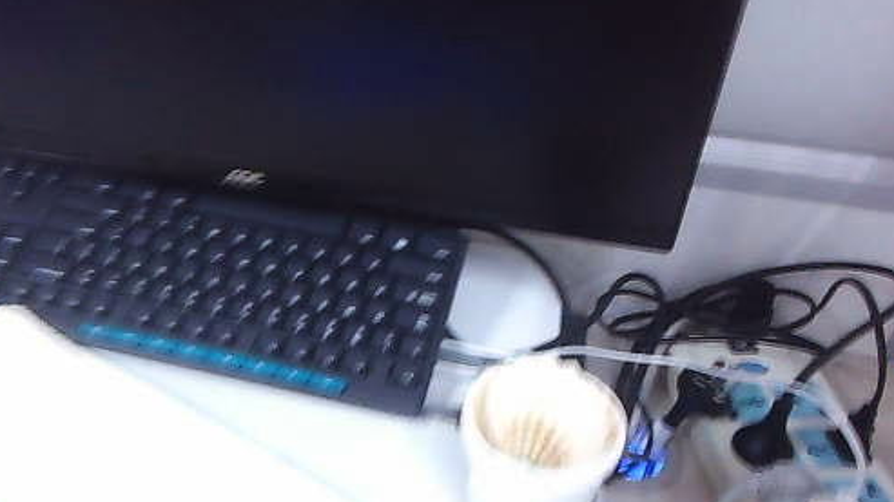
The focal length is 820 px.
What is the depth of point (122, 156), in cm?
56.4
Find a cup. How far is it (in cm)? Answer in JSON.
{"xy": [543, 424], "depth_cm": 40.3}
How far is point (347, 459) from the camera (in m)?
0.478
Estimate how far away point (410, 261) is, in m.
0.548
